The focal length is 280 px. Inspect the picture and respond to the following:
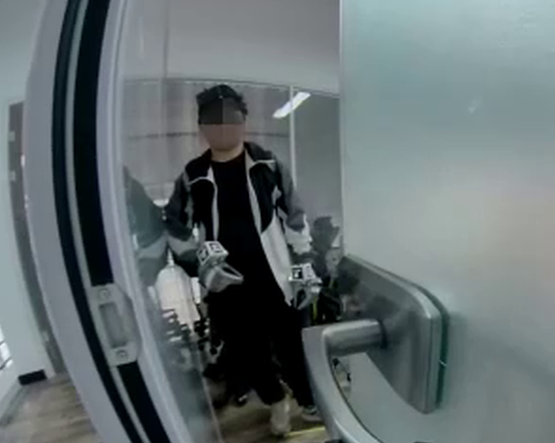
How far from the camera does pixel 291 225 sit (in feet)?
4.664

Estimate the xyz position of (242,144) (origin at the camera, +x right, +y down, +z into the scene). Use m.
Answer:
(-0.157, -0.339, 1.334)

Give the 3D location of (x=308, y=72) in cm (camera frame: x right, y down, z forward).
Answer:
(27.1, -168.4, 324.7)

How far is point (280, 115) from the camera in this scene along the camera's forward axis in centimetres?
330.8

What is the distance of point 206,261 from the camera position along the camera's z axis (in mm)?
1201

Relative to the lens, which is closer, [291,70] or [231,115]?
[231,115]

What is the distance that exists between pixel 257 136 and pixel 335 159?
93.6cm

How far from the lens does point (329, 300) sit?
2496 millimetres

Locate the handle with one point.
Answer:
(333, 408)

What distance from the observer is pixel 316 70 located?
3.264 m

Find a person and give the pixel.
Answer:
(238,262)

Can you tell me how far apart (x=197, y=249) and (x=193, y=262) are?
6.5cm

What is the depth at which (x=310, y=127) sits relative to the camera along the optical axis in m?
3.409

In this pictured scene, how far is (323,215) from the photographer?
353.4 cm

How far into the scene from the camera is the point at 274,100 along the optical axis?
10.748ft

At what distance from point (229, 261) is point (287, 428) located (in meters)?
0.979

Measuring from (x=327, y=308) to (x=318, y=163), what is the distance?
1772 millimetres

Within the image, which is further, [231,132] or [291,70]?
[291,70]
